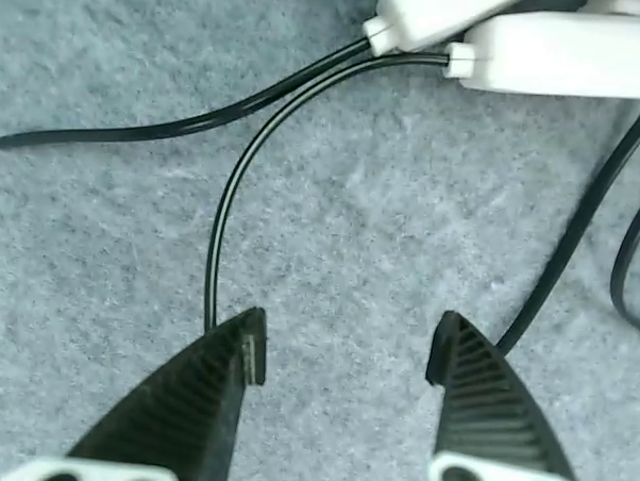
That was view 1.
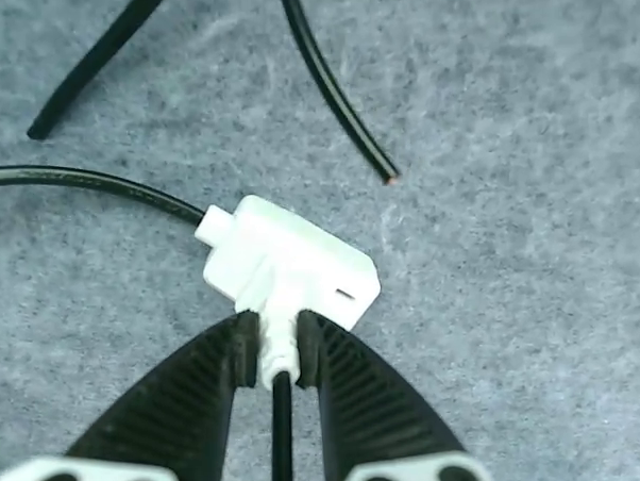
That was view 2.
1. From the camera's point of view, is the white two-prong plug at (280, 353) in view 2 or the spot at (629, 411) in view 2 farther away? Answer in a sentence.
The spot at (629, 411) in view 2 lies farther out.
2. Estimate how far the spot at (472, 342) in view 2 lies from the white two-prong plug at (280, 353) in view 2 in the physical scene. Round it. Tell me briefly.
Somewhere around 8 cm.
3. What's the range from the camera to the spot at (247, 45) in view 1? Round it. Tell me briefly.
17 cm from the camera.
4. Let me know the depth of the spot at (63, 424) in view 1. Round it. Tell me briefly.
Roughly 23 cm from the viewpoint.
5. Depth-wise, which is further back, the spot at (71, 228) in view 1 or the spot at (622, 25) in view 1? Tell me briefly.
Looks like the spot at (71, 228) in view 1.
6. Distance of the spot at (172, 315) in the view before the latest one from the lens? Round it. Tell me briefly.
21 cm or so.
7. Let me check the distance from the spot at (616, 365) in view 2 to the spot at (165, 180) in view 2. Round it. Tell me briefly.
17 cm or so.
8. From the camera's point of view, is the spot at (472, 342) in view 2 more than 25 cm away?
No
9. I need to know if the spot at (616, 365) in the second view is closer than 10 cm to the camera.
No
